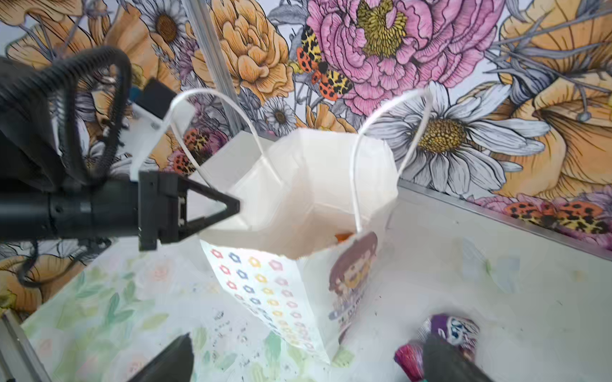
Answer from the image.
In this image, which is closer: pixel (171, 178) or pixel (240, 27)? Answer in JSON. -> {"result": "pixel (171, 178)"}
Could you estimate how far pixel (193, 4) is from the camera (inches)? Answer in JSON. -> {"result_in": 25.5}
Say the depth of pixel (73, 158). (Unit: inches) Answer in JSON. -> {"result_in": 6.9}
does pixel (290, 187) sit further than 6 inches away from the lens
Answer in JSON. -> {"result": true}
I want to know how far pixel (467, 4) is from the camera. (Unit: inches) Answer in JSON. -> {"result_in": 14.7}
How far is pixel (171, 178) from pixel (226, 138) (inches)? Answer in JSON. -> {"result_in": 27.5}
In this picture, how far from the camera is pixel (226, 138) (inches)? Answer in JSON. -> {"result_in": 34.6}
